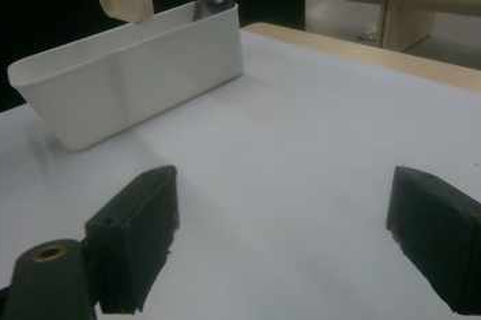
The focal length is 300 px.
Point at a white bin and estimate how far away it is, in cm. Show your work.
Pixel: (100, 83)
Edge pixels: (35, 109), (239, 41)
Apparent size = √((239 − 35)² + (109 − 41)²) = 215 px
True size ≈ 25.6 cm
Distance = focal length × true size ÷ apparent size = 300 × 25.6 ÷ 215 = 35.7 cm
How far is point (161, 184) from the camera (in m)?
0.085
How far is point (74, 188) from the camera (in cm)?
30.6
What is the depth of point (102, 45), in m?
0.392
